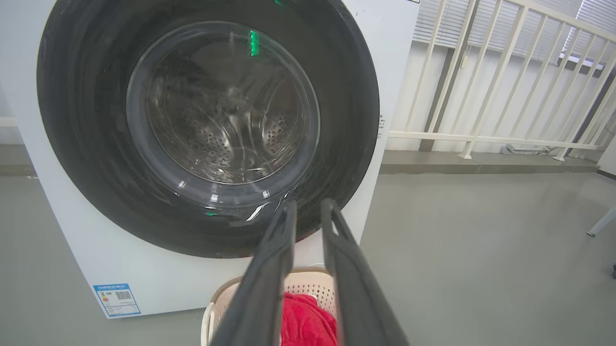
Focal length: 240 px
Operator: How far is pixel (x=72, y=214) from where the picture was taken, in cm? Format: JSON
Robot: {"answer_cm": 39.6}
Operator: Given pixel (x=193, y=45) and pixel (x=463, y=91), return the one closer to the camera. Format: JSON
Robot: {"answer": "pixel (x=193, y=45)"}
Operator: Tell me the distance from the viewpoint to pixel (x=441, y=282). Use cm. Format: JSON
Robot: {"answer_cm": 80.3}
Operator: distance from pixel (x=426, y=86) to pixel (x=548, y=140), in cm? Format: JSON
Robot: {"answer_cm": 117.8}
Operator: Pixel (x=548, y=140) — depth, in cm? Format: JSON
Robot: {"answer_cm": 171.9}
Operator: Farther one, pixel (x=521, y=281) or pixel (x=426, y=86)? Format: JSON
Robot: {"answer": "pixel (x=426, y=86)"}
Operator: What distance separates pixel (x=441, y=282) from pixel (x=521, y=281), in cm? Format: JSON
Robot: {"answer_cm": 37.9}
